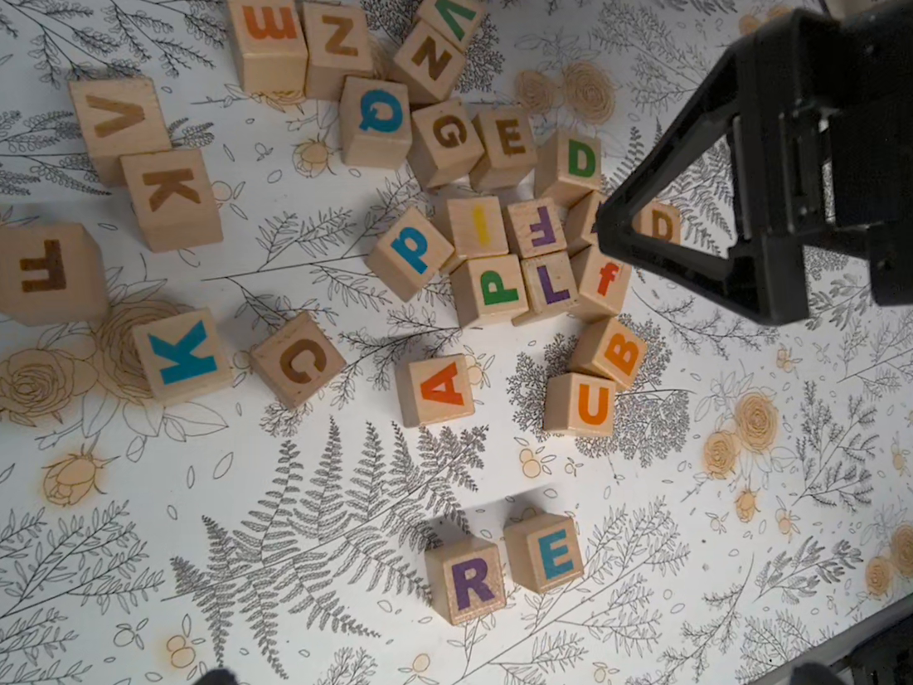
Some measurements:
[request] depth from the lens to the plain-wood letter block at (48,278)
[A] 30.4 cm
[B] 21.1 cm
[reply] B
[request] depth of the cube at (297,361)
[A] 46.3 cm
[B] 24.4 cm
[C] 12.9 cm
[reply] B
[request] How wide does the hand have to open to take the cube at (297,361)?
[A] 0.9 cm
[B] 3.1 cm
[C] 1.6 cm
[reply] B
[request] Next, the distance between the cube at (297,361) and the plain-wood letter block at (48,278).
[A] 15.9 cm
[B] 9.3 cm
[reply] B
